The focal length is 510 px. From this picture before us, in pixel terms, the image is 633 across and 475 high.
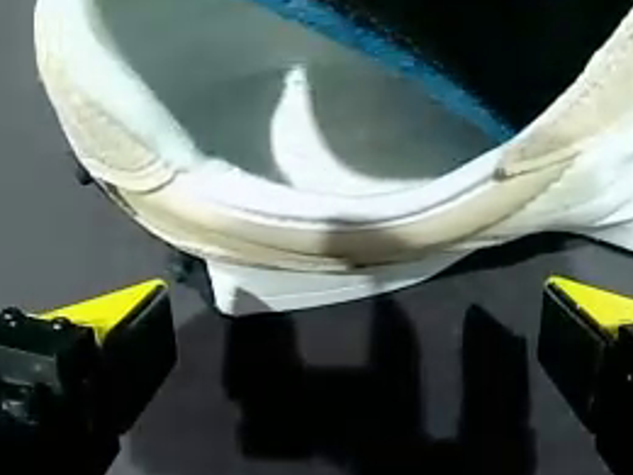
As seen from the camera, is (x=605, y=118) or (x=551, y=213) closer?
(x=605, y=118)

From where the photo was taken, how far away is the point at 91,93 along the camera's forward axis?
0.08 meters

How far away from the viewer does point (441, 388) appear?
16.7cm

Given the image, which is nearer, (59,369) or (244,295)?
(59,369)

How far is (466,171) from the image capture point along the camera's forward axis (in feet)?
0.30

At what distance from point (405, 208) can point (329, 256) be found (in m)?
0.02

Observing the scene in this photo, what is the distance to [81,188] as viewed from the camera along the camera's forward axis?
196 millimetres

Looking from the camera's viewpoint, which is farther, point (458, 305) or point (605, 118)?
point (458, 305)

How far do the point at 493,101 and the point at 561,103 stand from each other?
12 mm

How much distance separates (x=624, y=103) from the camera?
0.261 feet

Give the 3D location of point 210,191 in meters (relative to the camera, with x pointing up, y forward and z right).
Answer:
(0.008, 0.094, -0.020)

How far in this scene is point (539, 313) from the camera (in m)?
0.17

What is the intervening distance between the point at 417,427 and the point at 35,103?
0.21m

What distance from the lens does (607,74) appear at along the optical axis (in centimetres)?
7.3

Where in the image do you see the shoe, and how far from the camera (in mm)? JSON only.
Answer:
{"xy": [371, 205], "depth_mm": 97}

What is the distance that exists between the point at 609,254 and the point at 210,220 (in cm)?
14.4

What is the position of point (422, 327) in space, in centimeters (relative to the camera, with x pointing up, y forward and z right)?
(-3.2, 17.2, 3.5)

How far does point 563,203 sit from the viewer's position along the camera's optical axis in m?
0.10
